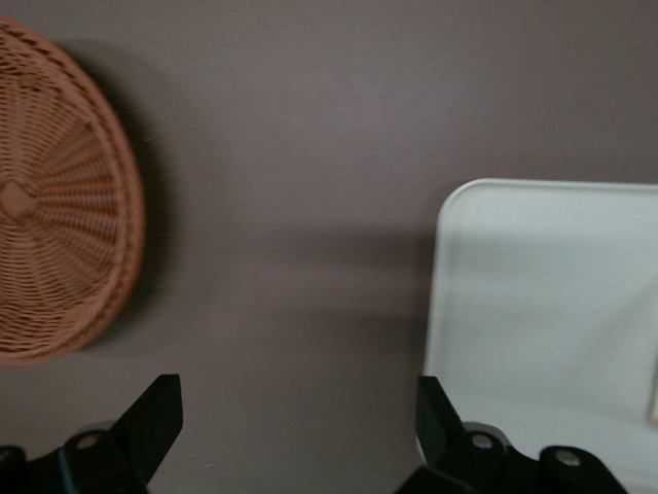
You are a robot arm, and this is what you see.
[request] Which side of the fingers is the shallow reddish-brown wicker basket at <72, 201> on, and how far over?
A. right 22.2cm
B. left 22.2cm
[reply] B
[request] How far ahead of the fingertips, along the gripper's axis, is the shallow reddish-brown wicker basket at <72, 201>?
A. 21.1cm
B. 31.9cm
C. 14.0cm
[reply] A
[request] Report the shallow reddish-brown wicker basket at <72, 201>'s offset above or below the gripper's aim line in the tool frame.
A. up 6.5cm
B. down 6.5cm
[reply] A
